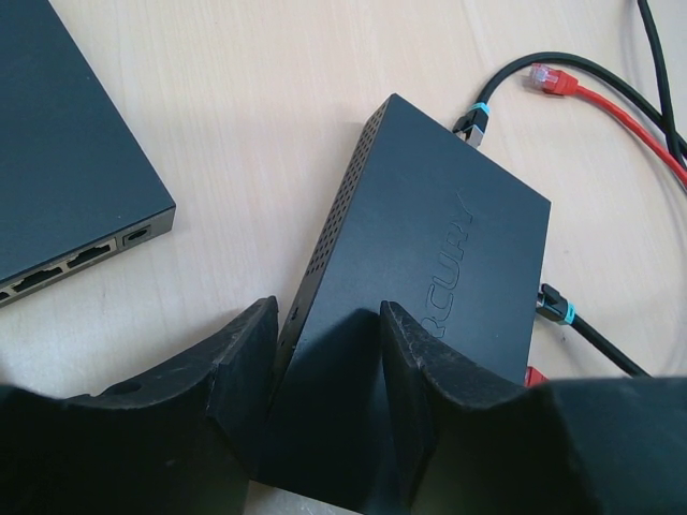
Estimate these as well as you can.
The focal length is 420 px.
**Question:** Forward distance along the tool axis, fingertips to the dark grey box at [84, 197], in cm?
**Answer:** 0.8 centimetres

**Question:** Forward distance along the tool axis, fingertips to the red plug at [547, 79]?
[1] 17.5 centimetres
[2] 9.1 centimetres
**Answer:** [1]

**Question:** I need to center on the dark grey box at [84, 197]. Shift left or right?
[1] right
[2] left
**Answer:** [2]

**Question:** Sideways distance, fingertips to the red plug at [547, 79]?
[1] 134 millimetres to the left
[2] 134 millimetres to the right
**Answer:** [2]

